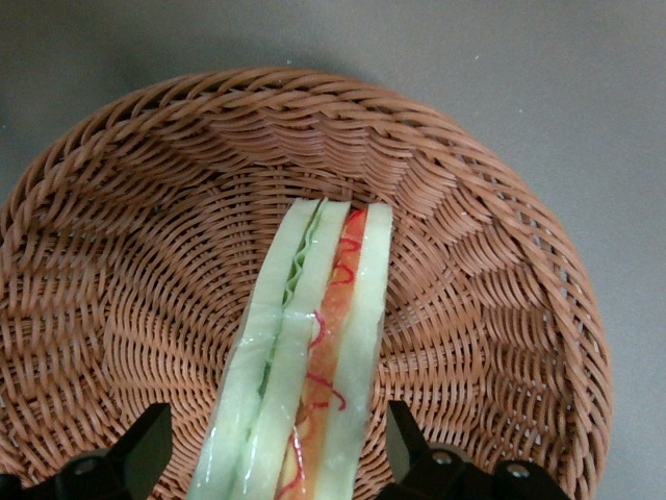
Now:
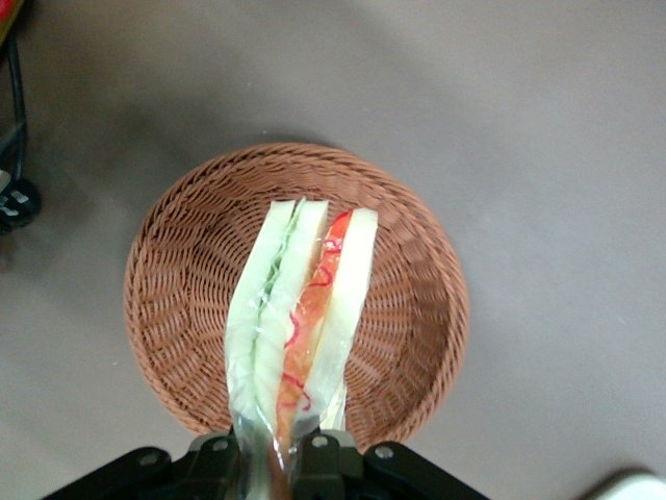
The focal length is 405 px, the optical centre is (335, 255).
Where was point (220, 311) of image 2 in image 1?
[152, 351]
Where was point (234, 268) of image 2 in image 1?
[189, 286]
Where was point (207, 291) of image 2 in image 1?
[138, 313]
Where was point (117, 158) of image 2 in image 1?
[21, 55]
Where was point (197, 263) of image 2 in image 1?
[128, 263]
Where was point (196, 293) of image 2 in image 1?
[118, 312]
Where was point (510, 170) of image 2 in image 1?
out of view
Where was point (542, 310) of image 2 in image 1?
out of view
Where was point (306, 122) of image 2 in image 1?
[365, 59]
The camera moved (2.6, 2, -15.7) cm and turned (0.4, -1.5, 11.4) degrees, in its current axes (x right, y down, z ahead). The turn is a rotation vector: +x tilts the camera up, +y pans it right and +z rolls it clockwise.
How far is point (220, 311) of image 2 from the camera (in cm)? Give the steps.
In image 1: (152, 351)
Lens distortion: small
Without the rotation = (152, 351) rotated by (-0.4, 1.5, -11.4) degrees = (187, 386)
Shift in y = 386 - 311 = 75 px
Pixels from centre = 386 - 255 = 131 px
Depth = (focal length * move down - pixels from centre * move ahead) / shift = (405 * 2 - 131 * (-15.7)) / 75 = (810 - (-2056.7)) / 75 = 2866.7 / 75 = 38.2 cm
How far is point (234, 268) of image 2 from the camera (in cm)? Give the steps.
In image 1: (189, 286)
Lens distortion: small
Without the rotation = (189, 286) rotated by (-0.4, 1.5, -11.4) degrees = (210, 316)
Shift in y = 316 - 268 = 48 px
Pixels from centre = 316 - 255 = 61 px
Depth = (focal length * move down - pixels from centre * move ahead) / shift = (405 * 2 - 61 * (-15.7)) / 48 = (810 - (-957.7)) / 48 = 1767.7 / 48 = 36.8 cm
